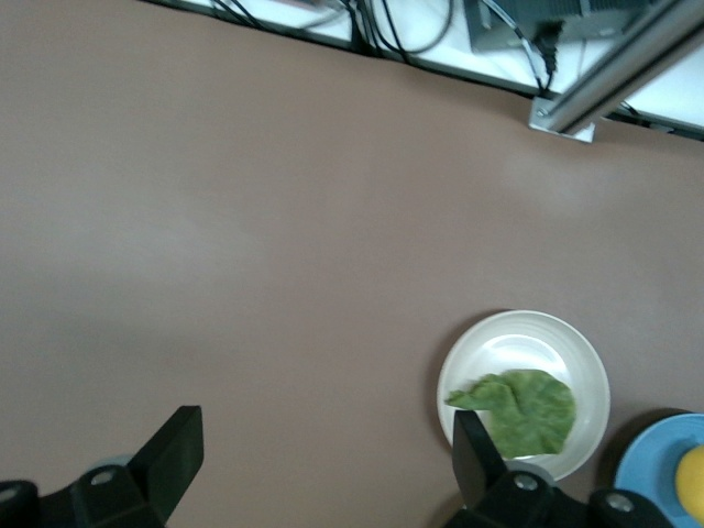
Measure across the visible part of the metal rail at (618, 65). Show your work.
True size ≈ 4.6 cm
Edge pixels: (608, 51), (637, 91)
Size in the image = √((637 − 608)² + (91 − 51)²) = 49 px
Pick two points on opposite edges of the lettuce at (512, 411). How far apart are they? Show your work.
True size ≈ 9.7 cm
Edge pixels: (508, 371), (517, 456)
Size in the image = √((517 − 508)² + (456 − 371)²) = 85 px
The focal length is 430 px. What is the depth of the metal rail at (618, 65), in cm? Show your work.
Distance = focal length × true size ÷ size in the image = 430 × 4.6 ÷ 49 = 40.4 cm
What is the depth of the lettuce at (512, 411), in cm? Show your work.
Distance = focal length × true size ÷ size in the image = 430 × 9.7 ÷ 85 = 49.1 cm
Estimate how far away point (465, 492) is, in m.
0.132
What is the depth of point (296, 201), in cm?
51.6
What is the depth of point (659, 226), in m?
0.525
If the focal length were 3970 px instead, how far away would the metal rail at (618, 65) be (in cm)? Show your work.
Distance = focal length × true size ÷ size in the image = 3970 × 4.6 ÷ 49 = 372.7 cm
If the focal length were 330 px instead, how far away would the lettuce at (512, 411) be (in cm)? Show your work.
Distance = focal length × true size ÷ size in the image = 330 × 9.7 ÷ 85 = 37.7 cm
